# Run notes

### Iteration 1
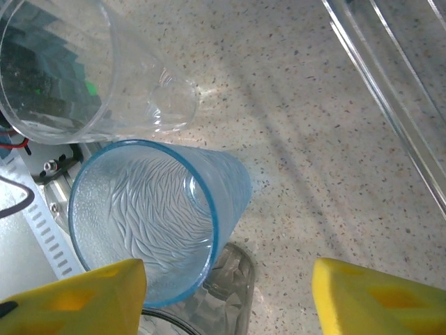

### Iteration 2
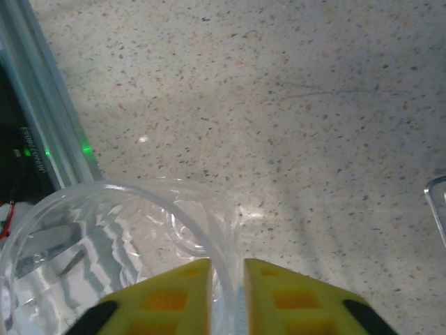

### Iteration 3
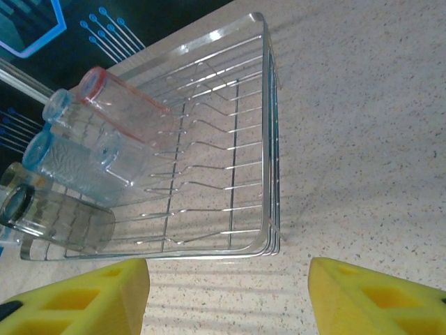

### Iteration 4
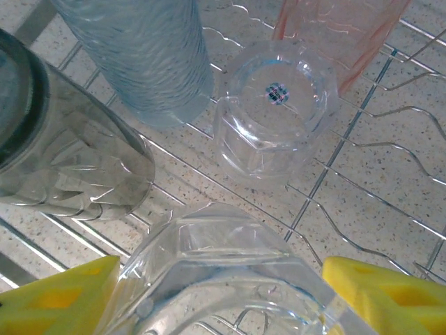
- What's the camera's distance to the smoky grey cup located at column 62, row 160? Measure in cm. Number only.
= 12.2
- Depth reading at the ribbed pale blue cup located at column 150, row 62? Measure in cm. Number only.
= 15.0
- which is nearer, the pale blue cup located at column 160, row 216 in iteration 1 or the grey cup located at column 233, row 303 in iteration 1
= grey cup
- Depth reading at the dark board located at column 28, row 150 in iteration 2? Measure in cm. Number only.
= 23.8
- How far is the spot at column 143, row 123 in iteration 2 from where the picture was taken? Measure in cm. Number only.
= 22.8
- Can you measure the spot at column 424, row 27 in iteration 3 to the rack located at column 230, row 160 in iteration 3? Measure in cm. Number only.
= 30.6
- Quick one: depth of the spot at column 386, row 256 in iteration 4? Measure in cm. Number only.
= 24.1
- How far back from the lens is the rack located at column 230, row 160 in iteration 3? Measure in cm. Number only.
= 41.8
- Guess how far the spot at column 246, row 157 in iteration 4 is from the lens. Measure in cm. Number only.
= 16.5
